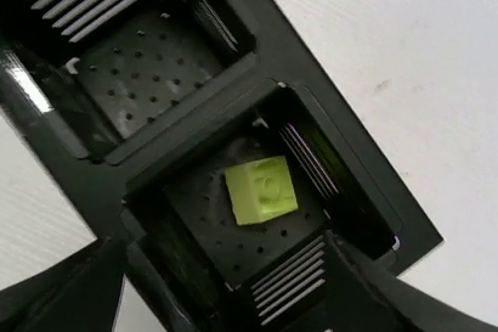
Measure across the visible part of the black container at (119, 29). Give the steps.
Actual span ≈ 10.3 cm
Edge pixels: (72, 202), (298, 39)
Span in the image = √((298 − 72)² + (202 − 39)²) = 279 px
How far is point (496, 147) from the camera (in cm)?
31.8
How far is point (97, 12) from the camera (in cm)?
24.0
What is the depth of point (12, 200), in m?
0.30
